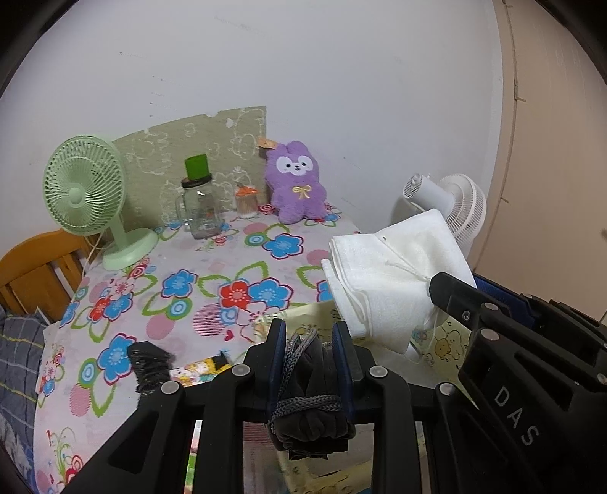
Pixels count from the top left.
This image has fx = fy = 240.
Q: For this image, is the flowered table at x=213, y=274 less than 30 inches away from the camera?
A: yes
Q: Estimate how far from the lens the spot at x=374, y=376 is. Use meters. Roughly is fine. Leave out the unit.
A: 0.07
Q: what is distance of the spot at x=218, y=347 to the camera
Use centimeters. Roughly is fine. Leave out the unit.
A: 28
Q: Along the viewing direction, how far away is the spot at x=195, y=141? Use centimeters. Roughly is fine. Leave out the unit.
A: 52
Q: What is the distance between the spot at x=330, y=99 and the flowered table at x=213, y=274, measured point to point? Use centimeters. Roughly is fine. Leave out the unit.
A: 54
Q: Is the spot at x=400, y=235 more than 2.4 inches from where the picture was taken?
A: yes
